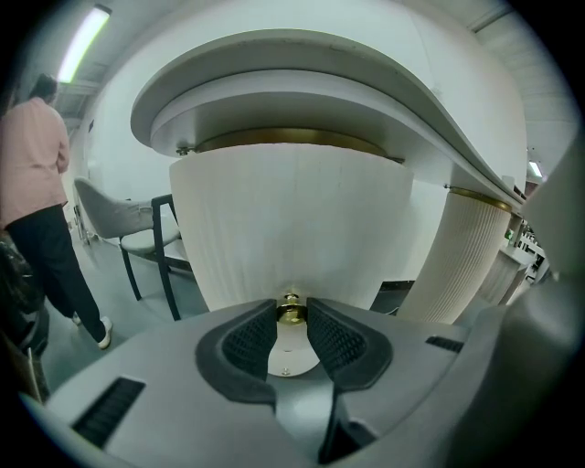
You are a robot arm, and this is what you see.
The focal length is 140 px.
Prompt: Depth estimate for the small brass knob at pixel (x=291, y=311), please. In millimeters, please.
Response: around 100 millimeters

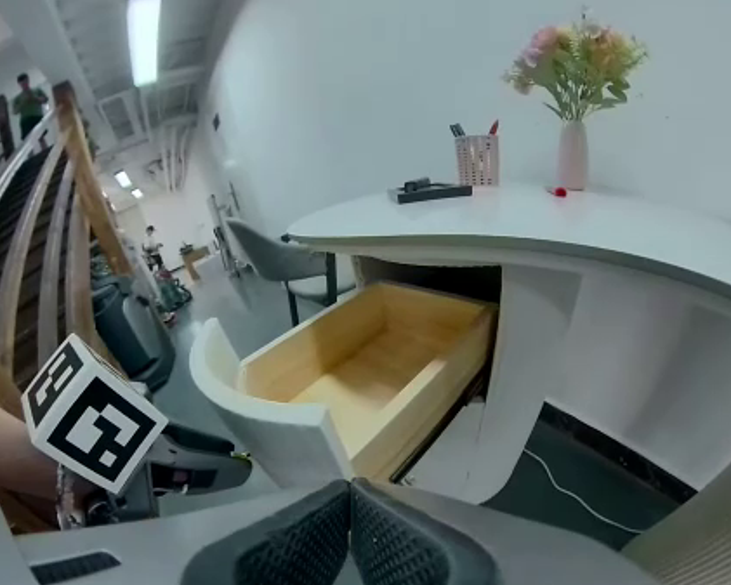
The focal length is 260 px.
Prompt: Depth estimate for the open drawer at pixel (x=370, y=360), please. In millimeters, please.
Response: around 444 millimeters

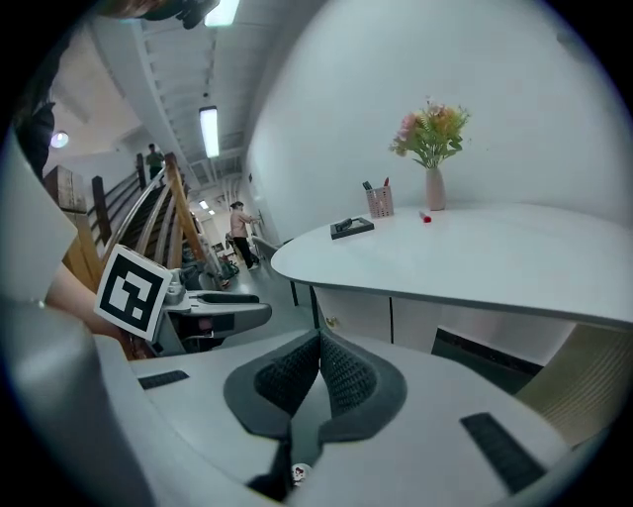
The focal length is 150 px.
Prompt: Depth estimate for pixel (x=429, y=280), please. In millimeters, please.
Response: around 140 millimeters

